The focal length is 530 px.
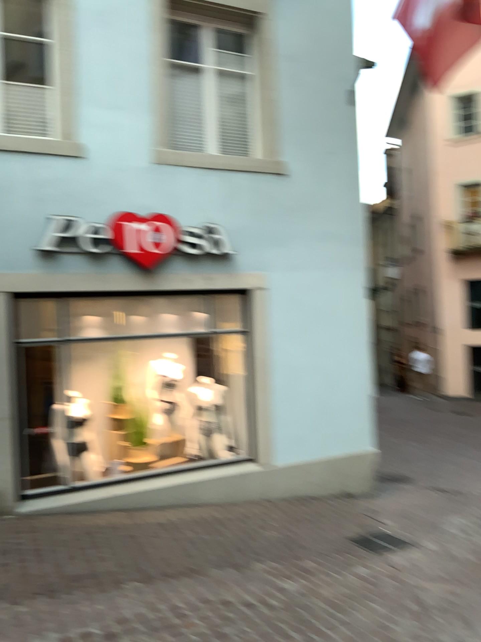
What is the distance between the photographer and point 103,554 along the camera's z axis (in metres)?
3.82

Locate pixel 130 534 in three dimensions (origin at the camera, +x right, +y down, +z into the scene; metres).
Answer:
(-0.87, 1.74, 4.24)

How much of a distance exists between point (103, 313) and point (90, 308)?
0.40ft

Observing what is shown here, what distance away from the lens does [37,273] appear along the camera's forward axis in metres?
4.61

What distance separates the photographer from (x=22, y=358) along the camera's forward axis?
15.0ft

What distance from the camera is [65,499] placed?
186 inches

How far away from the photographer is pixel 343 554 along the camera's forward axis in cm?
424

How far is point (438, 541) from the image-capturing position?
468cm

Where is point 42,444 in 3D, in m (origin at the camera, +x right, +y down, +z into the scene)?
(-1.73, 1.14, 4.69)

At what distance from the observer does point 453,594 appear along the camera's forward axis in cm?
363

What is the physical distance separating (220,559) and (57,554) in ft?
3.79

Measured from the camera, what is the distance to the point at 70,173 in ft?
15.7

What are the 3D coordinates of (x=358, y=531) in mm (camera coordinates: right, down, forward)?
(1071, 1959, 4816)

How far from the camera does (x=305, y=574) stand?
3785 mm
